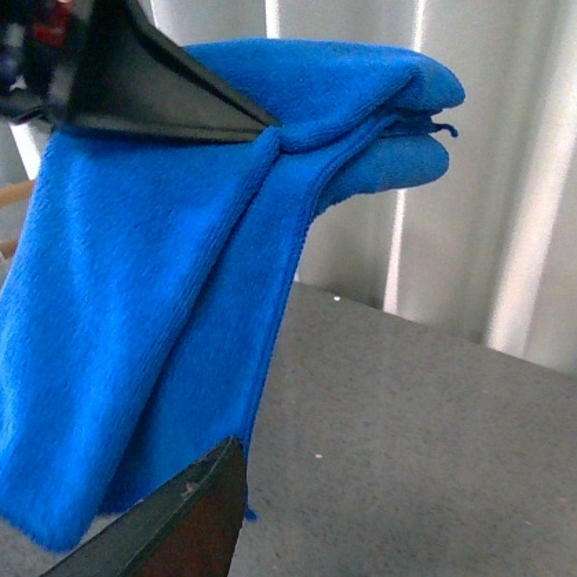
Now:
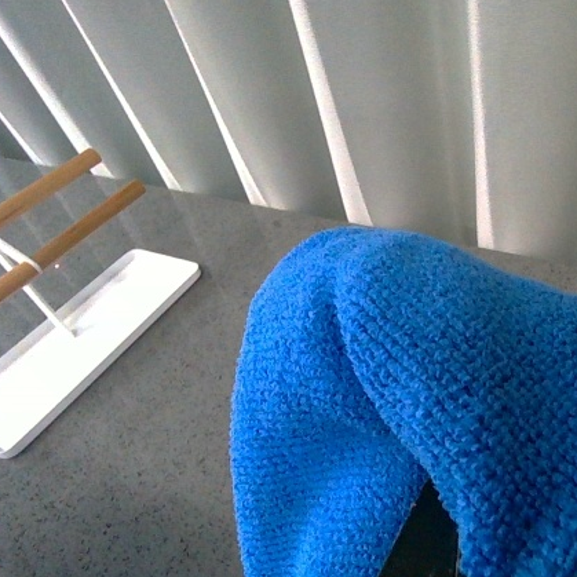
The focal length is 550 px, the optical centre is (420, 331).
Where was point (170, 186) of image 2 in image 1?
hidden
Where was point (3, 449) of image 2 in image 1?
out of view
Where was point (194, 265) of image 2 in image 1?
hidden
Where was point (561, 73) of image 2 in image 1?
[464, 191]
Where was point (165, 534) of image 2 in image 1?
hidden
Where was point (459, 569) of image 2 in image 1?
on the gripper
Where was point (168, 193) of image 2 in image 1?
hidden
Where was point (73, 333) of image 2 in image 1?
hidden
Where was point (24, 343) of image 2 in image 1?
out of view
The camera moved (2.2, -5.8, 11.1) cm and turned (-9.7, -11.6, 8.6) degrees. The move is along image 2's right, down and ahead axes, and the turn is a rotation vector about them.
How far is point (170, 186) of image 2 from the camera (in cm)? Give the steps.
Same point in image 1: hidden, so can't triangulate
Estimated depth ≈ 75.0 cm
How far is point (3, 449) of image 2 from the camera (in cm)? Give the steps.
Same point in image 1: out of view, so can't triangulate
Estimated depth ≈ 46.0 cm
